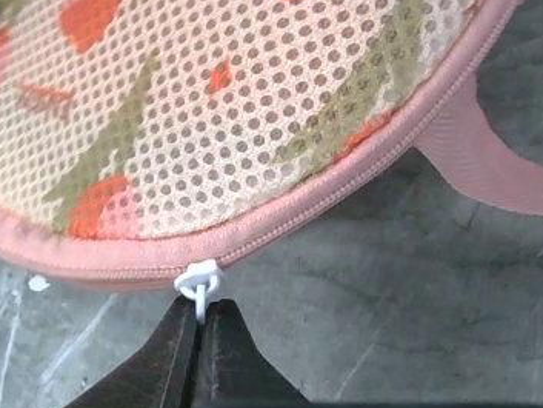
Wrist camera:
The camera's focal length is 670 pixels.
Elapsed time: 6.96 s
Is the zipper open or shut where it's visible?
Shut
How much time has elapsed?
The elapsed time is 6.96 s.
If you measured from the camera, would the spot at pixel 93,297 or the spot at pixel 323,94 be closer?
The spot at pixel 323,94
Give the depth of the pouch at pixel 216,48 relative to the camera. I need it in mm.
132mm
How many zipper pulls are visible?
One
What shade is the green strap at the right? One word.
Pink
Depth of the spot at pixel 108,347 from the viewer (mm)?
212mm
